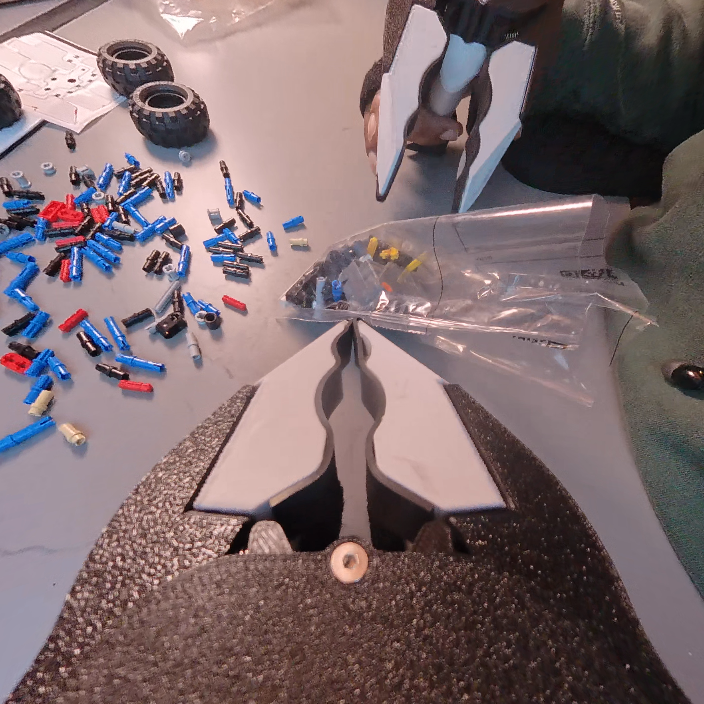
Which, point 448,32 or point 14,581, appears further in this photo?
point 448,32

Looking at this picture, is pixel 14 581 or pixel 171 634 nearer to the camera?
pixel 171 634

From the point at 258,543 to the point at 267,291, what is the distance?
0.570ft

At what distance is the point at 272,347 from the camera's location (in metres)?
0.192

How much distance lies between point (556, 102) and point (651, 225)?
0.137 meters

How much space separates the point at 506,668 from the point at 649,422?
0.199 metres

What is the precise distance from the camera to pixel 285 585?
0.159 ft

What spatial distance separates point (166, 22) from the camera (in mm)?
342

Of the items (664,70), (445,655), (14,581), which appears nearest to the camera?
(445,655)

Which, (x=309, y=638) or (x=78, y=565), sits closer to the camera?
(x=309, y=638)

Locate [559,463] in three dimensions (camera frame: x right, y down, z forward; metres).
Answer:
(0.114, 0.062, 0.173)

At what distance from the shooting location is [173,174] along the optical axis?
0.255 meters

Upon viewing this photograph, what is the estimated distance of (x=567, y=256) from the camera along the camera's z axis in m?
0.121

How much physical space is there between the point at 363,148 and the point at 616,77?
8.03 inches

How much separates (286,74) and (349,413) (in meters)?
0.368

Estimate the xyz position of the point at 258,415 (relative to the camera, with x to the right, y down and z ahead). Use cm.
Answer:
(-2.5, 1.7, 8.6)

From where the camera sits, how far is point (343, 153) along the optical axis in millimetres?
289

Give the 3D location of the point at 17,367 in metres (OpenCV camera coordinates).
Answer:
(-0.172, 0.009, 0.169)

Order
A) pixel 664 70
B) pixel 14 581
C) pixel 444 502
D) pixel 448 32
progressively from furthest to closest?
pixel 664 70 > pixel 448 32 > pixel 14 581 > pixel 444 502

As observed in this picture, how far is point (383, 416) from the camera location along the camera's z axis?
0.281ft

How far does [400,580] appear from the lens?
0.049 m

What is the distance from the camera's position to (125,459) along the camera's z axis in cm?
15.5

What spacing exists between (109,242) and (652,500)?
1.162 ft
